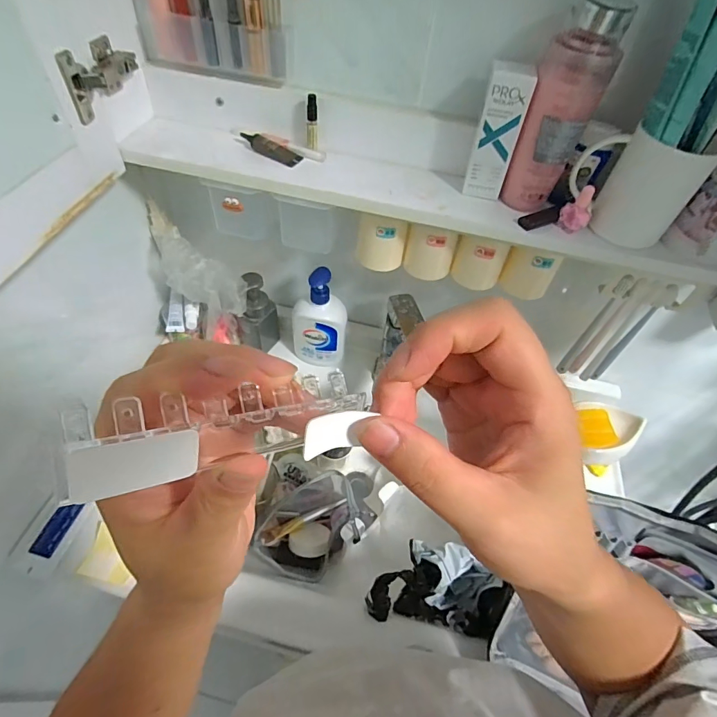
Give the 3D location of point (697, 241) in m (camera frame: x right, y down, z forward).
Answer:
(0.354, -0.123, 0.441)

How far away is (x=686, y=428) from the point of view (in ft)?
2.74

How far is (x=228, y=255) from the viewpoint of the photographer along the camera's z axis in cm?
80.7

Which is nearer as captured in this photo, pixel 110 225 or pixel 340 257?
pixel 110 225

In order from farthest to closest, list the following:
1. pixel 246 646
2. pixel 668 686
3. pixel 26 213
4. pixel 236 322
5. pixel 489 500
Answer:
pixel 236 322 > pixel 246 646 > pixel 26 213 > pixel 668 686 > pixel 489 500

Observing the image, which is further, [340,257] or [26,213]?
[340,257]

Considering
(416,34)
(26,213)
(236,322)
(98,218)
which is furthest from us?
(236,322)

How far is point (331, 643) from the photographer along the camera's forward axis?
517 millimetres

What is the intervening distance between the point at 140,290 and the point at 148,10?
354 mm

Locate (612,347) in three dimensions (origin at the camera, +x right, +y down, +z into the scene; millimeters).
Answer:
(346, -16, 576)

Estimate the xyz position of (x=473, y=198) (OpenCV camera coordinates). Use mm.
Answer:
(133, -186, 490)

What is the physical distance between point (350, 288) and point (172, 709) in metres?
0.61

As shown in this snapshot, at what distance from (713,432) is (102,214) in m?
1.10

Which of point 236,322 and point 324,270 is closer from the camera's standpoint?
point 324,270

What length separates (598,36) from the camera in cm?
36.6

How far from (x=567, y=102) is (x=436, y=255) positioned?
211mm

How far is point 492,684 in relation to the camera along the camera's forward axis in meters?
0.27

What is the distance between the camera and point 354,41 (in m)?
0.45

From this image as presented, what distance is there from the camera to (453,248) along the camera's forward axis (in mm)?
546

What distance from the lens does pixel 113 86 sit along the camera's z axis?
46.6cm

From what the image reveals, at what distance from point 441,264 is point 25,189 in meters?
0.45

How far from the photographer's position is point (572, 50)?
14.87 inches

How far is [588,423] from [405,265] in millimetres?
386
